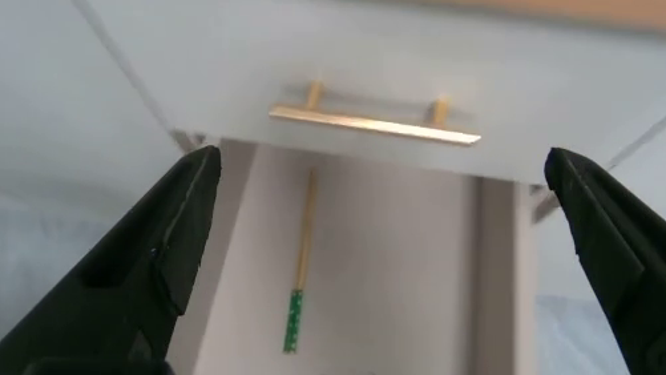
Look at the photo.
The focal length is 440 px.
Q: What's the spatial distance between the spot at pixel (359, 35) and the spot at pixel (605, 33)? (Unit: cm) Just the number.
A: 14.4
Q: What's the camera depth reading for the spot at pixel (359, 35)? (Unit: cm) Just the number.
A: 26.6
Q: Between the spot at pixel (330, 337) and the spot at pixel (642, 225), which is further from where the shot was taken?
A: spot at pixel (330, 337)
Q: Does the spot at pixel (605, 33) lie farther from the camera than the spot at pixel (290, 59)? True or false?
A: False
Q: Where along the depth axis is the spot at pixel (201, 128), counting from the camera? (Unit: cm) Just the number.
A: 41.0
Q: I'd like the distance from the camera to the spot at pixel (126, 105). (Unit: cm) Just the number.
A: 38.7
